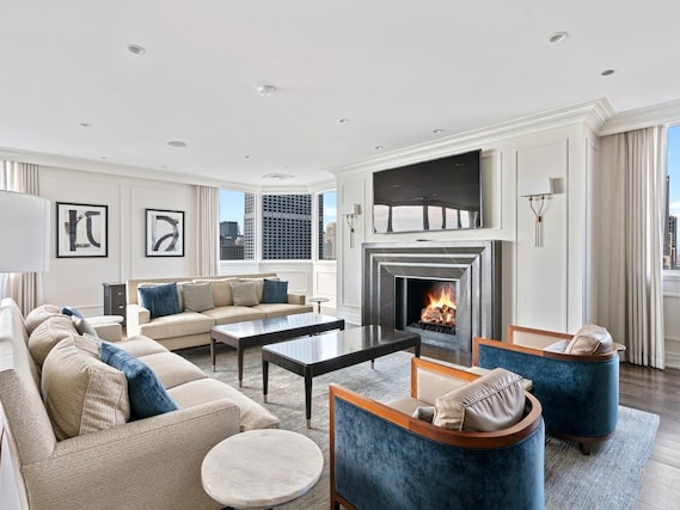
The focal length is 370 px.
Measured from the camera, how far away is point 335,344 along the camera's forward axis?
3.22 metres

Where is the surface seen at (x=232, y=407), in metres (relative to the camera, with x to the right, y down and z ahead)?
(-0.47, 0.66, 1.60)

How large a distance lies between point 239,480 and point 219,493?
0.24ft

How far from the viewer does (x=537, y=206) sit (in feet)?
13.0

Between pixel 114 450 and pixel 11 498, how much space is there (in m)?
0.86

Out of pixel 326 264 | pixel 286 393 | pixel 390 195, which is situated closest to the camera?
pixel 286 393

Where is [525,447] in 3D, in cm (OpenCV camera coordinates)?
(63, 66, 130)

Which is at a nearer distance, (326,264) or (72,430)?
(72,430)

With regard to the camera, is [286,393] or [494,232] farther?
[494,232]

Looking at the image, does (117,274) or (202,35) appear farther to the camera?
(117,274)

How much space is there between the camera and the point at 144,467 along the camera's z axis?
4.46 feet

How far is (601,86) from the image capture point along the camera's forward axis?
3194 mm

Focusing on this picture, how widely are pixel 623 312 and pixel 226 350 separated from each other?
439 cm

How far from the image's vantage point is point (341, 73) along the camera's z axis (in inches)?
114

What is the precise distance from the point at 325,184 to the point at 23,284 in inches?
198

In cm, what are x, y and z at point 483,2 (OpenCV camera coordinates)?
(79, -139, 209)

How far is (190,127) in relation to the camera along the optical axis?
4081 mm

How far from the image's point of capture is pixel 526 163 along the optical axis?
4.05 m

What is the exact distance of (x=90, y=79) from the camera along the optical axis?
2866mm

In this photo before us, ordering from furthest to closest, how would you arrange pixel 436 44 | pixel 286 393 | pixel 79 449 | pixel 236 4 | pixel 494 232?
pixel 494 232, pixel 286 393, pixel 436 44, pixel 236 4, pixel 79 449

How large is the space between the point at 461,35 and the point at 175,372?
9.34 feet

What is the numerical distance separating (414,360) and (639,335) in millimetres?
3155

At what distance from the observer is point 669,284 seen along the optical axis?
3.85m
